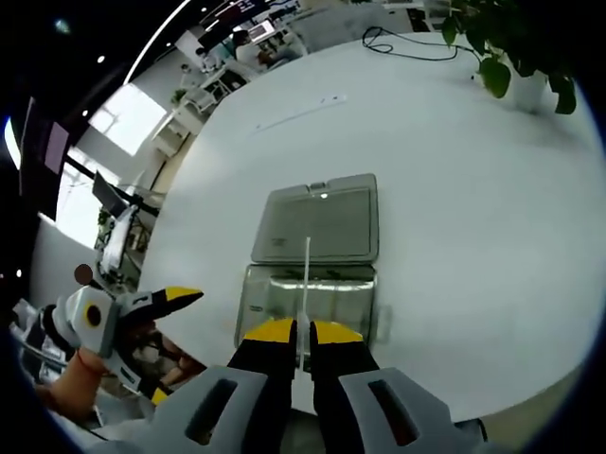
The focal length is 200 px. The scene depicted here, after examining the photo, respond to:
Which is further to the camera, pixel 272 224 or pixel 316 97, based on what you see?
pixel 316 97

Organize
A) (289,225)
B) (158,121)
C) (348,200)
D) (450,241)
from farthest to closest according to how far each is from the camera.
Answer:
1. (158,121)
2. (289,225)
3. (348,200)
4. (450,241)

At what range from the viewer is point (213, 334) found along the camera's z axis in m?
0.295

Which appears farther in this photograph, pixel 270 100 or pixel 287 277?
pixel 270 100

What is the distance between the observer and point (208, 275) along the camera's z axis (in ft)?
1.162

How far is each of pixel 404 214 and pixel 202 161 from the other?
2.164 feet

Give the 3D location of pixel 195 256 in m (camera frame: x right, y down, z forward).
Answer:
(-0.242, 0.057, 0.401)

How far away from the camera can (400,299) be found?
7.63 inches

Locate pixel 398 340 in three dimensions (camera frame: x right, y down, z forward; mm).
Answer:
(102, 118, 175)

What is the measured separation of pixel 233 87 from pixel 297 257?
3.784 metres

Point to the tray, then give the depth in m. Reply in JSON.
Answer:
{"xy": [276, 296], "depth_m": 0.266}

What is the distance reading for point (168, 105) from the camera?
3573 millimetres

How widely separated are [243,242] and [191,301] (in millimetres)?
153

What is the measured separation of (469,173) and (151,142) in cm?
549.6

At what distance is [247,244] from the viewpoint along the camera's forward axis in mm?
334

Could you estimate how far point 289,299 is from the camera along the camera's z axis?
0.255m

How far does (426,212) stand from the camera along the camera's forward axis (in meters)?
0.215

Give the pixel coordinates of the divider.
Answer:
[305, 274]

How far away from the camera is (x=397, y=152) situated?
0.872 ft
